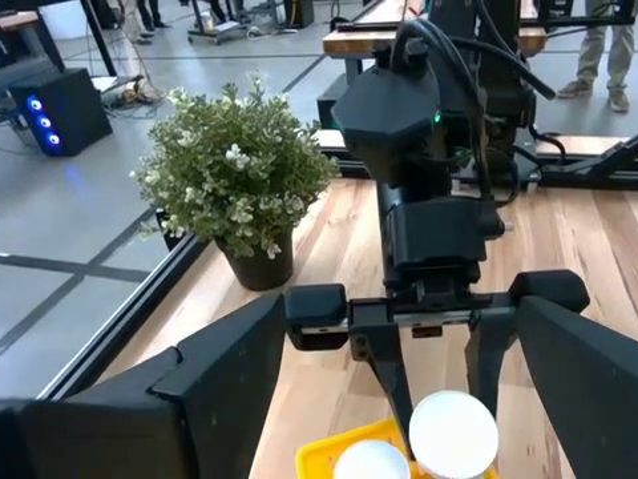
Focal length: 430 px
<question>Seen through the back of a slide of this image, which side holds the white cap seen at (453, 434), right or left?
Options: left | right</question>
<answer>left</answer>
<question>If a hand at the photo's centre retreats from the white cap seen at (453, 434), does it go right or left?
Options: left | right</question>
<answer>left</answer>
